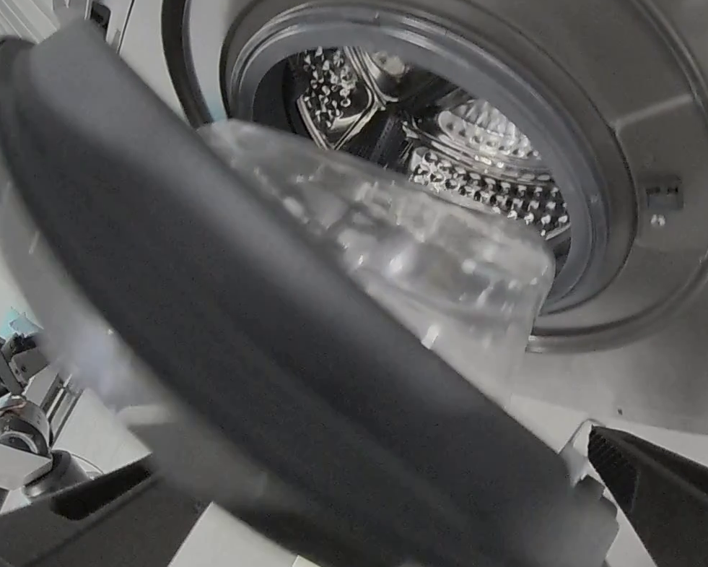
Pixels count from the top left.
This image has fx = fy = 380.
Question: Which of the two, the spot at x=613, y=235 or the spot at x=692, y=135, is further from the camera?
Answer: The spot at x=613, y=235

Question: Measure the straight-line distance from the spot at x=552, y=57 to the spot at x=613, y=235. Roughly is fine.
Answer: 118 mm

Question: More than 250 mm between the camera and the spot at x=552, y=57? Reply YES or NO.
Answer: NO

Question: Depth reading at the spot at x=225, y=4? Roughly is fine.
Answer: 196 mm

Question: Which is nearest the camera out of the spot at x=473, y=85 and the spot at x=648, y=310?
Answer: The spot at x=473, y=85

